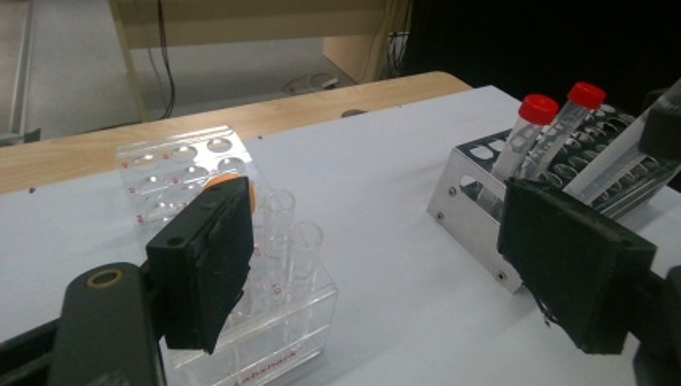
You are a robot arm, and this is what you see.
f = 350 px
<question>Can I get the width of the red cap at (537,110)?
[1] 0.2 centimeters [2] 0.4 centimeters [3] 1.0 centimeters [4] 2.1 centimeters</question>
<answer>[4] 2.1 centimeters</answer>
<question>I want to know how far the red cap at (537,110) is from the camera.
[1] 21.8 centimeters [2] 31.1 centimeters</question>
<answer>[1] 21.8 centimeters</answer>
